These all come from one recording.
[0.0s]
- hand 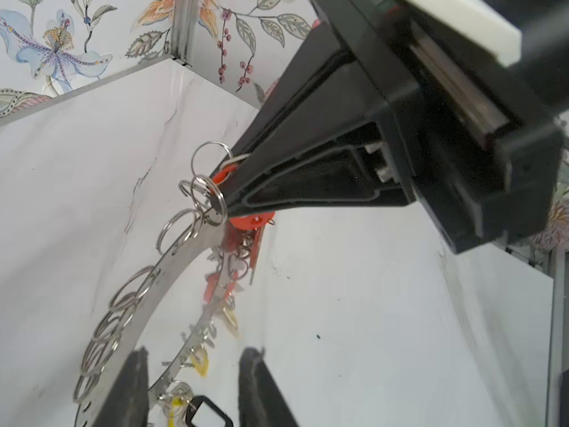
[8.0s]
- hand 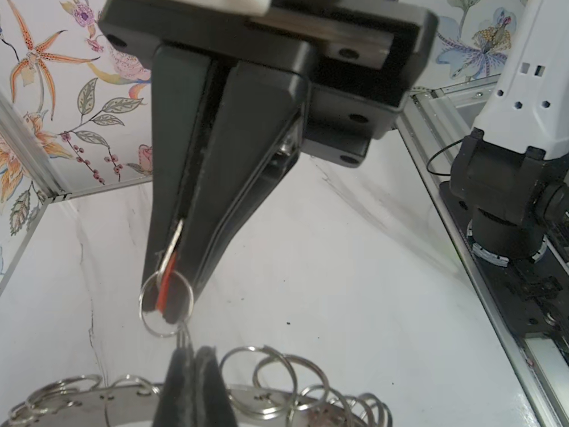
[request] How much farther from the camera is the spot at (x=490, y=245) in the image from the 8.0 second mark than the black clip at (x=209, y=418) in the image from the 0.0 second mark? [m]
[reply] 0.133 meters
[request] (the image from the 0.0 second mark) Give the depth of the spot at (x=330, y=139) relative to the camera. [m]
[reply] ~0.133 meters
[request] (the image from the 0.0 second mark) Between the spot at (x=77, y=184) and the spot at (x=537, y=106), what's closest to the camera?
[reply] the spot at (x=537, y=106)
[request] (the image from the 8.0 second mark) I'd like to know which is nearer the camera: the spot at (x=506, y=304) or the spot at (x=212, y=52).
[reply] the spot at (x=212, y=52)
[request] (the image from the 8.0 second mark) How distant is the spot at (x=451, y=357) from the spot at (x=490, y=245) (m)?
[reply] ~0.121 meters
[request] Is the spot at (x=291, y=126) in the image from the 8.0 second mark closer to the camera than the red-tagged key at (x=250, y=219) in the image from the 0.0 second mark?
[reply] yes
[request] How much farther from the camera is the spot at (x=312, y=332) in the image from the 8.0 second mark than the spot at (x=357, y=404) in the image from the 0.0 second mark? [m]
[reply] 0.076 meters
